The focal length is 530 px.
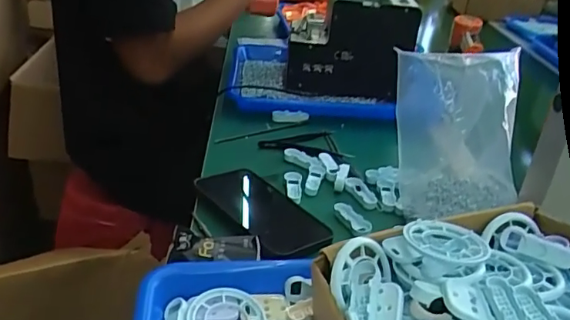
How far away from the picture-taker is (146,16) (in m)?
0.809

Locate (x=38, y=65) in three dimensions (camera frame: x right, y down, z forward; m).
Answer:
(-0.532, -0.206, 1.154)

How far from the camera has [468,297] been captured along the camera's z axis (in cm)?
32.5

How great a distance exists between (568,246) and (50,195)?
1186 millimetres

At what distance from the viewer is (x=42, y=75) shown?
1155 millimetres

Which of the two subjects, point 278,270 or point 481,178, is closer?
point 278,270

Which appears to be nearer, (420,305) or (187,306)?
(420,305)

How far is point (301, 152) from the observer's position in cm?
61.6

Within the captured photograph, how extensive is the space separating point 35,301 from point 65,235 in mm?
307

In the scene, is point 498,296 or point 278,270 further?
point 278,270

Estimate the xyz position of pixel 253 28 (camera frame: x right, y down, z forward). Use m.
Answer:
(-0.064, -0.265, 1.070)

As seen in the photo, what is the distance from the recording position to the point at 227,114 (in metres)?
0.704

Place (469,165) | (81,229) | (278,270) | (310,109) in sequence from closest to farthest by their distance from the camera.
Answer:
(278,270)
(469,165)
(310,109)
(81,229)

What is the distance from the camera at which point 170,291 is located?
0.403m

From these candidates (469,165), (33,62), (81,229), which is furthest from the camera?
(33,62)

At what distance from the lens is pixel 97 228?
99.8 cm

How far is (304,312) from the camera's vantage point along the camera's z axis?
40.1cm

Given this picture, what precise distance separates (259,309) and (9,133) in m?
1.030

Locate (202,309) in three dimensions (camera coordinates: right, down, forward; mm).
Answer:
(-61, 111, 394)

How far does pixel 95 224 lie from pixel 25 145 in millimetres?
352

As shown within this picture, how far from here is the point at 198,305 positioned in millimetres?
395

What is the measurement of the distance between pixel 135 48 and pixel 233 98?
0.641 ft

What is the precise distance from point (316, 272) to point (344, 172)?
0.240 m
